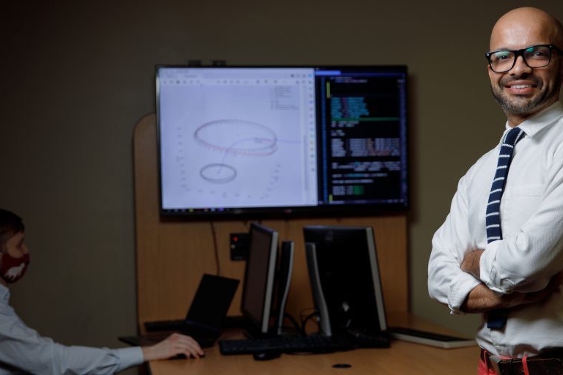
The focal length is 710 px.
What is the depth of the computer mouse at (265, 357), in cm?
244.9
